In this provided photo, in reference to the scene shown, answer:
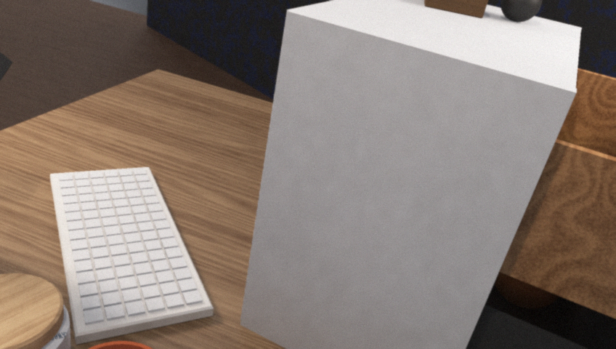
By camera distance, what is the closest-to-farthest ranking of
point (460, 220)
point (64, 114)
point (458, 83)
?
point (458, 83), point (460, 220), point (64, 114)

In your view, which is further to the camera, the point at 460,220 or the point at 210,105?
the point at 210,105

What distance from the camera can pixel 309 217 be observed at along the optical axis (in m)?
0.454

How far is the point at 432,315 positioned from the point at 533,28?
12.07 inches

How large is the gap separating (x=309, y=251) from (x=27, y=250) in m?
0.334

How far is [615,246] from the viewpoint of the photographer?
0.369 meters

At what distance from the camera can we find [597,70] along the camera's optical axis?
218.4cm

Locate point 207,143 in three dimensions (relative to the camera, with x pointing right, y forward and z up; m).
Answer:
(-0.170, 0.893, 0.052)

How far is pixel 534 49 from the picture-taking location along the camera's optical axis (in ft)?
1.419

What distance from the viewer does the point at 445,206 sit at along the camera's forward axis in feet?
1.295

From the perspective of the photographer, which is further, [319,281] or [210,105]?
[210,105]

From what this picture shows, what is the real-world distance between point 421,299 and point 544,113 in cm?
18.0

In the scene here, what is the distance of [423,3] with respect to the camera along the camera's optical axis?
54.9 centimetres

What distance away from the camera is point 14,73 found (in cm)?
337.7

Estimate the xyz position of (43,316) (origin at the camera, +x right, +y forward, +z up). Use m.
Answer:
(-0.189, 0.377, -0.102)

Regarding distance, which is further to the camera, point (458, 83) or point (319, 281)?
point (319, 281)

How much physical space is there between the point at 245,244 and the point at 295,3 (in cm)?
298.6

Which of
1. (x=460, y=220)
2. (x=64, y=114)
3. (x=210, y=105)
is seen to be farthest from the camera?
(x=210, y=105)

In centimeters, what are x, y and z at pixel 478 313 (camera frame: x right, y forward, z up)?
(13.4, 41.5, -10.9)

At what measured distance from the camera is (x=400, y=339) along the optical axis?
18.02 inches

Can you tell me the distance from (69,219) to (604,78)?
62.7 centimetres

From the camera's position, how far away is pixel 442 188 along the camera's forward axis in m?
0.391

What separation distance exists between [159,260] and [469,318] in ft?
1.100
